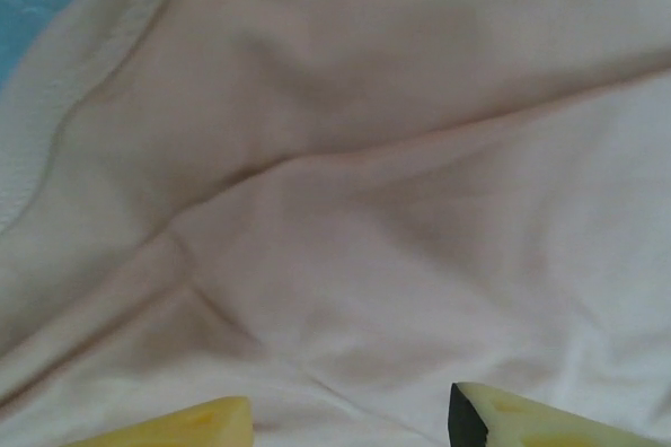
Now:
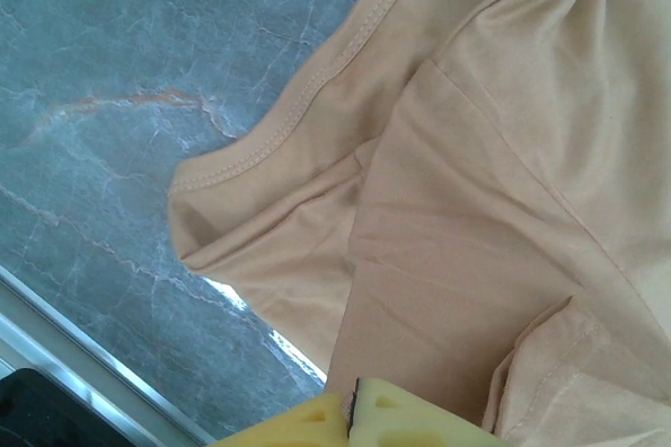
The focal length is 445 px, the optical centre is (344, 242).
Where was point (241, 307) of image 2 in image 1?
out of view
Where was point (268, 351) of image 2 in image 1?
out of view
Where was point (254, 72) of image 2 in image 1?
out of view
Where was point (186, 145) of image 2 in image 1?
out of view
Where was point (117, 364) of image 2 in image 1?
out of view
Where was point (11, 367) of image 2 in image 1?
out of view
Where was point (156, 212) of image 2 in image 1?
out of view
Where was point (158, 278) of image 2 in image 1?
out of view
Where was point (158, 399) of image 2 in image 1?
out of view
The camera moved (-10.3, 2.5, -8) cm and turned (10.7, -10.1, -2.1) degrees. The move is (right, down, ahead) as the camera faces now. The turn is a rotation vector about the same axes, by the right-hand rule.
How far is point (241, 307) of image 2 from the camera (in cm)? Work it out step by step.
Match in image 1: out of view, so can't triangulate
Estimated depth ≈ 20.3 cm
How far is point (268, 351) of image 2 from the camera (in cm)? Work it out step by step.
Match in image 1: out of view, so can't triangulate
Estimated depth ≈ 20.6 cm
